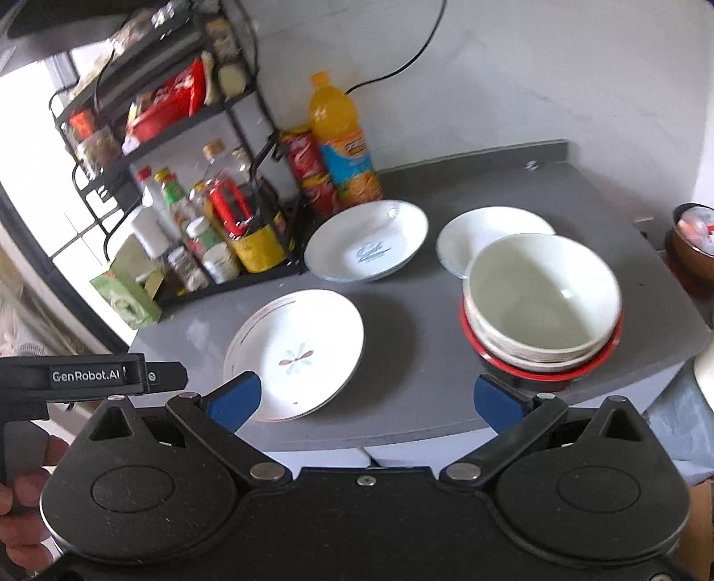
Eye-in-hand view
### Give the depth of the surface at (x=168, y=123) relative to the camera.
400 millimetres.

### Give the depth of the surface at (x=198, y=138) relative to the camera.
565 millimetres.

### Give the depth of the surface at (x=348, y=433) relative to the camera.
342 millimetres.

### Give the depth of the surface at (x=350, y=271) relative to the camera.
518 millimetres.

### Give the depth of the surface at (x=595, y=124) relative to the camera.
530 millimetres.

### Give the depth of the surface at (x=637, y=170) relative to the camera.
596 millimetres.

